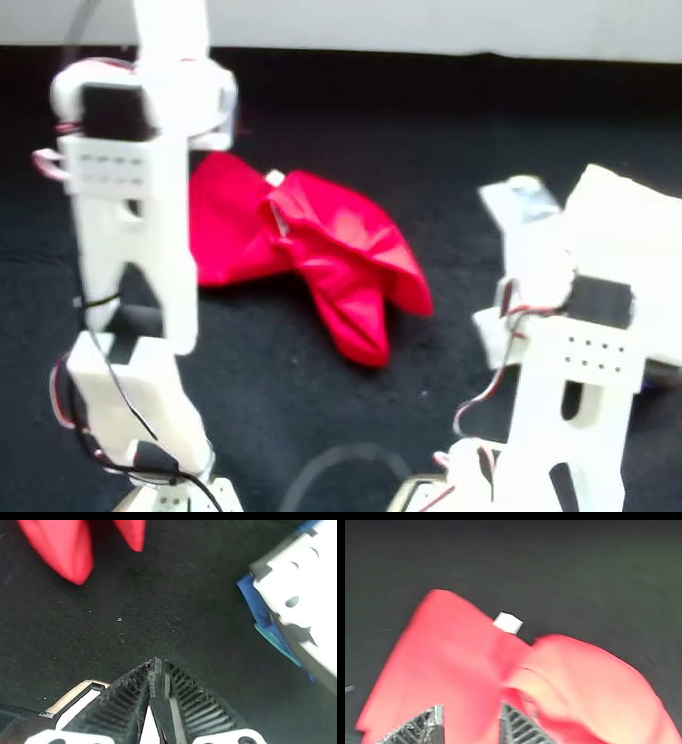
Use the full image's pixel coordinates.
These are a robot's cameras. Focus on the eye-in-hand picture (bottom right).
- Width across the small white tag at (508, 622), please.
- 1.8cm.
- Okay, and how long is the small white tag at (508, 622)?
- 2.7cm.
